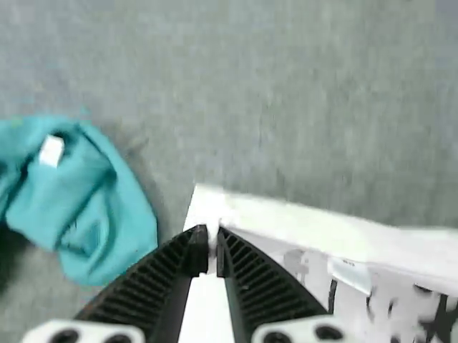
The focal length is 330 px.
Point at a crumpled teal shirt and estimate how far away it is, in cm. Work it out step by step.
Pixel: (67, 193)
Endpoints: (15, 231), (118, 153)
Size in pixels = √((118 − 15)² + (231 − 153)²) = 129 px
Real size ≈ 8.0 cm
Distance from the camera = focal length × real size ÷ size in pixels = 330 × 8.0 ÷ 129 = 20.5 cm
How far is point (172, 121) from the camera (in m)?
0.238
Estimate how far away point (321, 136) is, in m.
0.231
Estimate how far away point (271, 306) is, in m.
0.084
